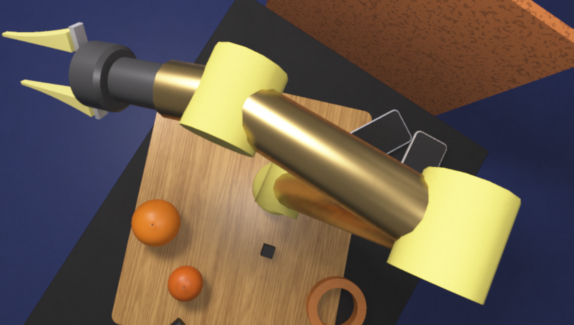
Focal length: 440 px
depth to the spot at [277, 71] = 15.4 in
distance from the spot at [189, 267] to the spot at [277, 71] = 19.1 in
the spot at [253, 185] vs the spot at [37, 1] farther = the spot at [37, 1]
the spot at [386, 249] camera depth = 33.6 in
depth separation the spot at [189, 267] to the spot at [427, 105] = 21.5 in
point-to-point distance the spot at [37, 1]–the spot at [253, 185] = 56.8 in
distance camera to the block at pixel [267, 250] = 31.5 in
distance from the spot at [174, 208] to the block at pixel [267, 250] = 7.2 in
